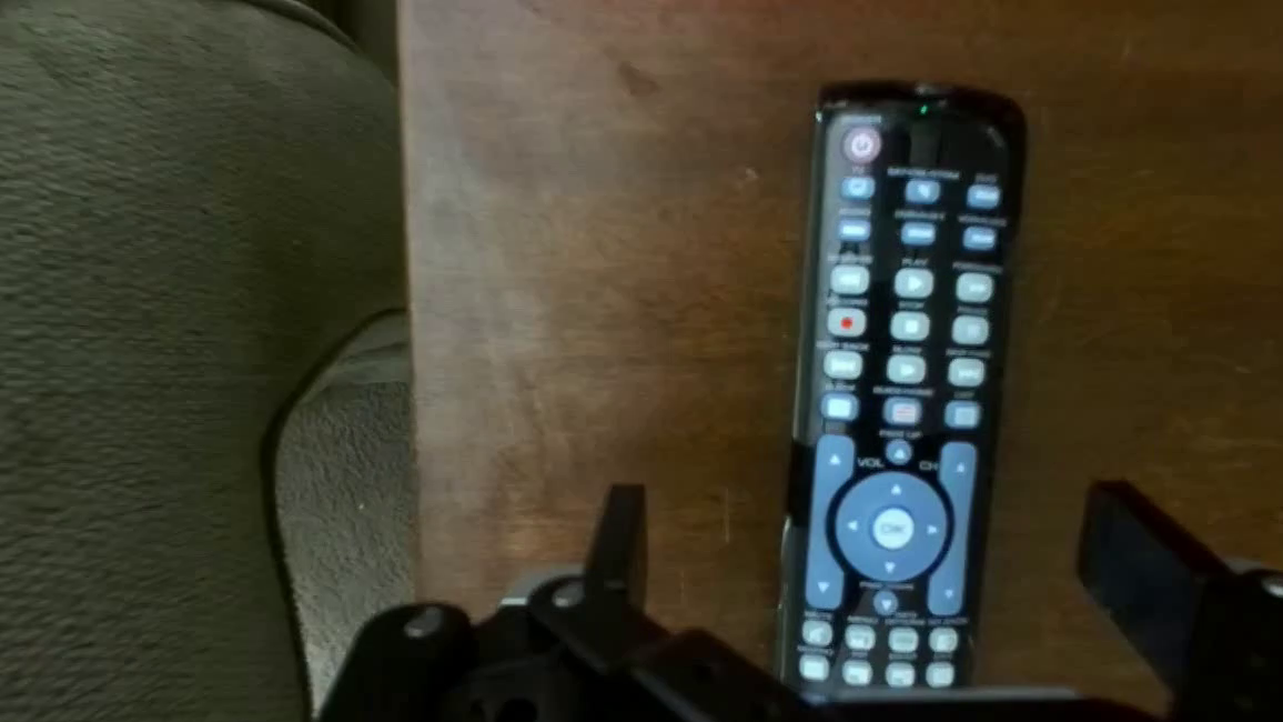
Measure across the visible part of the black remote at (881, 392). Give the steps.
Physical size ≈ 4.9 cm
Opposite edges: (797, 385), (999, 402)
Size in pixels = √((999 − 797)² + (402 − 385)²) = 203 px
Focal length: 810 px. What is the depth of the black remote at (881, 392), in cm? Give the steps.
Depth = focal length × physical size / size in pixels = 810 × 4.9 / 203 = 19.6 cm
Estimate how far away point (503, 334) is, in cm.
21.8
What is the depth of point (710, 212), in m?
0.215
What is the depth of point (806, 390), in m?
0.199
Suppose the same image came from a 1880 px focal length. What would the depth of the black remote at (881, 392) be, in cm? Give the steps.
Depth = focal length × physical size / size in pixels = 1880 × 4.9 / 203 = 45.4 cm
